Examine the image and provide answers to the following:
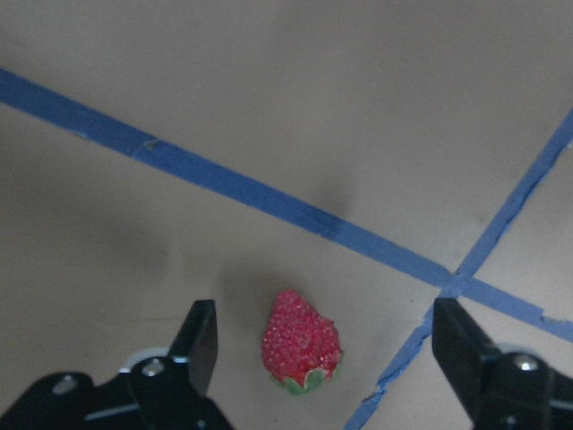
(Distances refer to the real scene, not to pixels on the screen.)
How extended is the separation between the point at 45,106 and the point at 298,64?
7.9cm

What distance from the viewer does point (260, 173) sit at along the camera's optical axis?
0.147 metres

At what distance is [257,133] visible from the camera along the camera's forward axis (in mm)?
141

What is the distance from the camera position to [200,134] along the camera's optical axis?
0.138 metres

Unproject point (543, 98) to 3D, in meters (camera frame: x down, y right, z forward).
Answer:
(-0.044, 0.094, 0.157)

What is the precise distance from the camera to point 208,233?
5.96 inches

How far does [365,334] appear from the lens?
18.4cm

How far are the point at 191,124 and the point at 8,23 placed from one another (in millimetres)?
56

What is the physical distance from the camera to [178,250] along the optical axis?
0.152 metres

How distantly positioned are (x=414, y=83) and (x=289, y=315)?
95 mm

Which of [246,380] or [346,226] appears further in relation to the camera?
[246,380]

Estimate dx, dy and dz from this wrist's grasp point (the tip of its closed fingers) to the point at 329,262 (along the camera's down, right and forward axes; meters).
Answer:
(-0.019, 0.003, 0.007)

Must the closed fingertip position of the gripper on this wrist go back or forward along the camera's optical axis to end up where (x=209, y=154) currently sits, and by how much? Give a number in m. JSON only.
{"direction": "back", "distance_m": 0.018}

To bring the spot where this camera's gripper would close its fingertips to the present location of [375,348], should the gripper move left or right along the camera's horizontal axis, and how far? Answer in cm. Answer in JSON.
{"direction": "right", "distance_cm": 2.5}

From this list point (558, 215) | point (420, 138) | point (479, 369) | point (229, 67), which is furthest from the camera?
point (558, 215)

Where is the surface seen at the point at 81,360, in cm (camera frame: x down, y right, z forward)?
(5.7, -8.2, 16.2)

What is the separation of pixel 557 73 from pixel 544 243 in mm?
72

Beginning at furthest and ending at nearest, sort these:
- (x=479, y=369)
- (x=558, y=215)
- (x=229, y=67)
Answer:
1. (x=558, y=215)
2. (x=229, y=67)
3. (x=479, y=369)

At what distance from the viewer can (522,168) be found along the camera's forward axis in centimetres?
16.7

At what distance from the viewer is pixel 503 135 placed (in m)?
0.159

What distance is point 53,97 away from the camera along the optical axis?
0.125 meters

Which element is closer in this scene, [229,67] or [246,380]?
[229,67]

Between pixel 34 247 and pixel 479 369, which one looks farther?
pixel 34 247

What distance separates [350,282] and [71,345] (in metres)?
0.111

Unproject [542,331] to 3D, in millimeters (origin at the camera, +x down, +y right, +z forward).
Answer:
(58, 122, 204)

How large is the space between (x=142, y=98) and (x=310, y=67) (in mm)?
54

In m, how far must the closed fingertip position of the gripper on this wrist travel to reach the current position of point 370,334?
0.036
